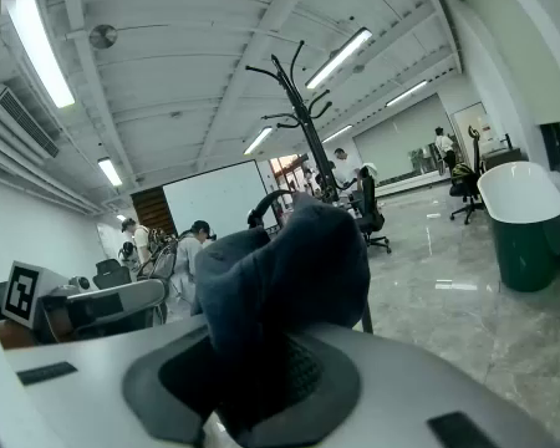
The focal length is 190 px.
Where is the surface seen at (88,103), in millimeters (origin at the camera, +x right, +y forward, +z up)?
(-2116, 1215, 1405)

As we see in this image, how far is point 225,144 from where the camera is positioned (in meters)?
4.19

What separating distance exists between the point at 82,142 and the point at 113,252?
315.7cm

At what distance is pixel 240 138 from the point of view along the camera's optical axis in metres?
4.26

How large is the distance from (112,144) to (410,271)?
14.497 ft

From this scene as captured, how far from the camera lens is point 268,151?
4435 millimetres

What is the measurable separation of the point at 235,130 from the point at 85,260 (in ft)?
14.32

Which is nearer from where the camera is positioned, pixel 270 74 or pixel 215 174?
pixel 270 74

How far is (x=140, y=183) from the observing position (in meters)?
3.65

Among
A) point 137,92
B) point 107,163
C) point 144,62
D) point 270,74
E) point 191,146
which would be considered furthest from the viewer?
point 191,146

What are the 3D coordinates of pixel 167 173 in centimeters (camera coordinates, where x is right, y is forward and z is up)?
(-274.1, 398.0, 125.7)

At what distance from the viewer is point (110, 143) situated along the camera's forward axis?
2.05 metres

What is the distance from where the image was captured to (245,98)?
280.0 cm

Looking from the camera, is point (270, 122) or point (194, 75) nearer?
point (194, 75)

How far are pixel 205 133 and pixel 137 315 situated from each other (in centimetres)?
404.4

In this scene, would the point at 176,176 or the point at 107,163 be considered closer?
the point at 107,163

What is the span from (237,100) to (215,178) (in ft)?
4.75

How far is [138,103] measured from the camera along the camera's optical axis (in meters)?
1.74

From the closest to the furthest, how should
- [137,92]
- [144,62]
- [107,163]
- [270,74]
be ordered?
1. [270,74]
2. [144,62]
3. [137,92]
4. [107,163]

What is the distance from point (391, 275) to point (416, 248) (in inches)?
28.00

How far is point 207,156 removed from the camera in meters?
4.08

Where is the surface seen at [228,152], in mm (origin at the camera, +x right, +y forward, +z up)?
(-1217, 4248, 1754)

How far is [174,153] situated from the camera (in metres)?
3.57
